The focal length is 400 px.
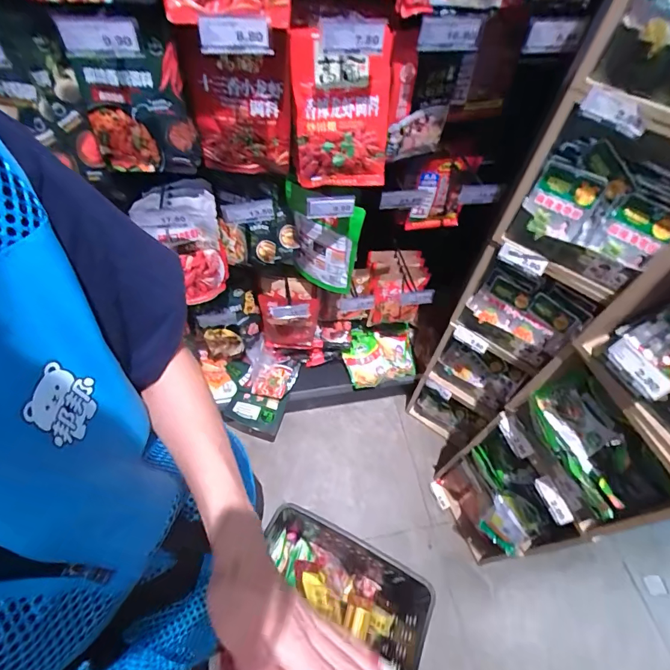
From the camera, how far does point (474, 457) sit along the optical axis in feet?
3.567

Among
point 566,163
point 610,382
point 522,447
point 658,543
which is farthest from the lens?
point 658,543

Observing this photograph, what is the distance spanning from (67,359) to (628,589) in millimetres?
1802

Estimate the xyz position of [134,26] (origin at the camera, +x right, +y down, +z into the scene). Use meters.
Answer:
(-0.279, -0.430, 0.562)

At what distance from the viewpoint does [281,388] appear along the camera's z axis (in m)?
1.393

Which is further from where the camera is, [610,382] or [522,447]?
[522,447]

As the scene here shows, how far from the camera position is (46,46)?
0.674 meters

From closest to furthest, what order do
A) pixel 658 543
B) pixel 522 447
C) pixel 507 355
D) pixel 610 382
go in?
1. pixel 610 382
2. pixel 522 447
3. pixel 507 355
4. pixel 658 543

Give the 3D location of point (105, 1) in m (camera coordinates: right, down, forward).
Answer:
(-0.339, -0.493, 0.596)

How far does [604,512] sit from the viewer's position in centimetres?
74.3

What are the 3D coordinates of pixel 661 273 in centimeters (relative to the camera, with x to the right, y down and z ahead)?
(46.2, -8.6, 57.0)

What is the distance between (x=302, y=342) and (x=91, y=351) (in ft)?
3.438

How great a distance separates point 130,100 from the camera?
28.48 inches

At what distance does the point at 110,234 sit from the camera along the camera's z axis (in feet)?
1.075

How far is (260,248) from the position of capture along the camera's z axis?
1.074 m

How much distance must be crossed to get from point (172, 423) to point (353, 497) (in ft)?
3.942

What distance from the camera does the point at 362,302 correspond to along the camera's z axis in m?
1.167

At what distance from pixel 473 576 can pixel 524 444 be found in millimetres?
620

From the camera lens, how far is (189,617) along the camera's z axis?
450mm

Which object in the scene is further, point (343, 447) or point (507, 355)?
point (343, 447)

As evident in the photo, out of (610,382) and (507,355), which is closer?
(610,382)

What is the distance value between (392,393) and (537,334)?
2.291 feet

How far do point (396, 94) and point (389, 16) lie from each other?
0.118 meters
